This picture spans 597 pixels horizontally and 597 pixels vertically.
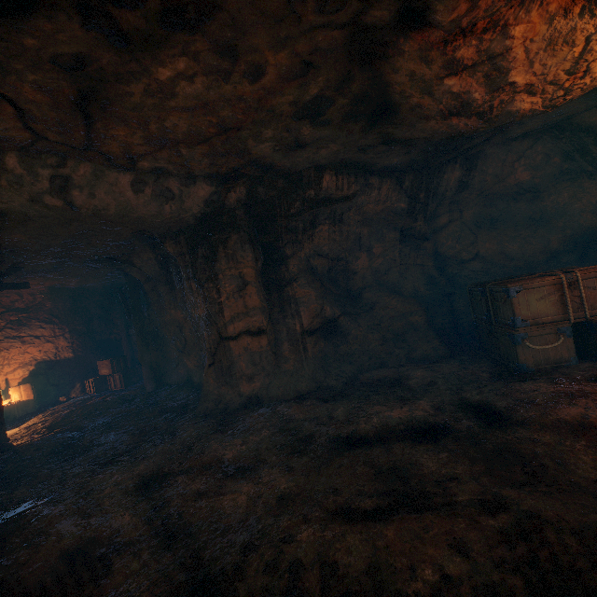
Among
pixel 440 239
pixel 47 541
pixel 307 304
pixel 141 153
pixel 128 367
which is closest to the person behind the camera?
pixel 47 541

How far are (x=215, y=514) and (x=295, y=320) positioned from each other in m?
4.77

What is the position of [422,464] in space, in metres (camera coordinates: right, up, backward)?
(1.44, -1.93, -3.48)

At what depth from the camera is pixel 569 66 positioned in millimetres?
4023

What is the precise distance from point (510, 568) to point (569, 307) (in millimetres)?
5215

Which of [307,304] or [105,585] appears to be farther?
[307,304]

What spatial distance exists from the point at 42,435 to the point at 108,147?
26.0ft

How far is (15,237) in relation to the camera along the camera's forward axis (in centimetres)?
598

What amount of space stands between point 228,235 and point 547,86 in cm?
600

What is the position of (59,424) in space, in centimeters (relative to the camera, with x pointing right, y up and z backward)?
(-698, -369, -871)

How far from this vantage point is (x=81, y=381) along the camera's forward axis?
12336mm

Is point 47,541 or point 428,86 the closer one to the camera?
point 47,541

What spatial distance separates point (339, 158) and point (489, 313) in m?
4.89

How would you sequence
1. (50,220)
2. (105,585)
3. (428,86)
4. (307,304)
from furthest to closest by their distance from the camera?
1. (307,304)
2. (50,220)
3. (428,86)
4. (105,585)

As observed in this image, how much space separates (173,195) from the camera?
243 inches

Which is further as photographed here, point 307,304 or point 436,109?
point 307,304

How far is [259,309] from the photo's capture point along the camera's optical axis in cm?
683

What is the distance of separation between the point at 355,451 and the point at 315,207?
225 inches

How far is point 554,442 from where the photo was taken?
11.5 ft

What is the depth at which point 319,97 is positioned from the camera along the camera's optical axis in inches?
180

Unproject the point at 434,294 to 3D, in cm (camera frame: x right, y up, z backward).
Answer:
(448, 14, -985)

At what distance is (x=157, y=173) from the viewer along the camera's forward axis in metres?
5.81

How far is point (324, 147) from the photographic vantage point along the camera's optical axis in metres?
6.09
